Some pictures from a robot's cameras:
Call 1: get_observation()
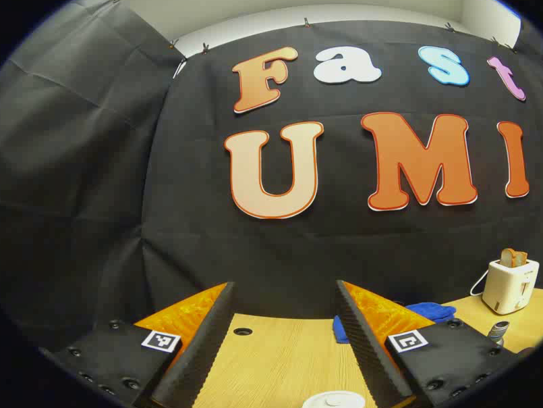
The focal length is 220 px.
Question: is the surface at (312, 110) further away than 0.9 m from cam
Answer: no

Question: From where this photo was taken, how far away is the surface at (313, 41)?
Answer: Approximately 0.652 m.

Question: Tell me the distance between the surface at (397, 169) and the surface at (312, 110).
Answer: The distance is about 0.332 m.

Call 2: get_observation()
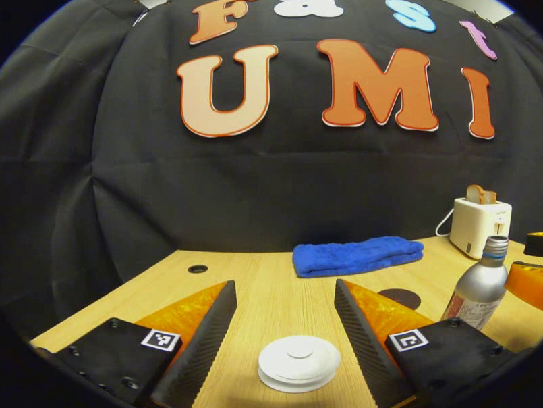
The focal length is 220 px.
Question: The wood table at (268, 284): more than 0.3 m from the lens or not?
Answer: yes

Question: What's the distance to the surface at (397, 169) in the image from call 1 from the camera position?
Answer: I'd estimate 0.506 m.

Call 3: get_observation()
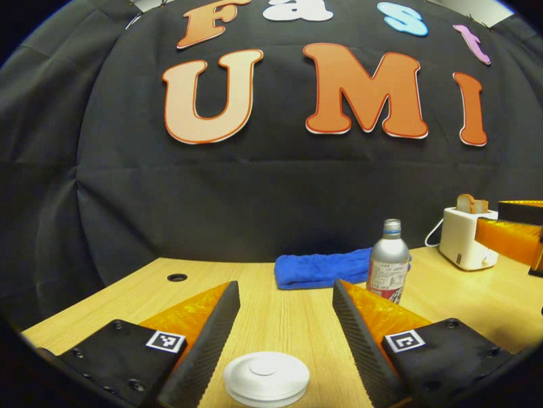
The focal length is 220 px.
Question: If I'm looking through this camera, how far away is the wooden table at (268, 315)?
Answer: Depth: 0.355 m.

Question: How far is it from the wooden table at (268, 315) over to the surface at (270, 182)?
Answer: Roughly 0.361 m.

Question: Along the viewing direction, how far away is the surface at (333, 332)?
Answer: Depth: 0.281 m.

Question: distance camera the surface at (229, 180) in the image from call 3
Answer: I'd say 0.567 m.

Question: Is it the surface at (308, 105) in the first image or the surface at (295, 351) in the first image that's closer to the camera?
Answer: The surface at (295, 351) in the first image is nearer.

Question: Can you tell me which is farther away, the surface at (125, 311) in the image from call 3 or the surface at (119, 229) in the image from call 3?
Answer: That's the surface at (119, 229) in the image from call 3.

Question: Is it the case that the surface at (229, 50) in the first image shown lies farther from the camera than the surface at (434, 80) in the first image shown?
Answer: yes

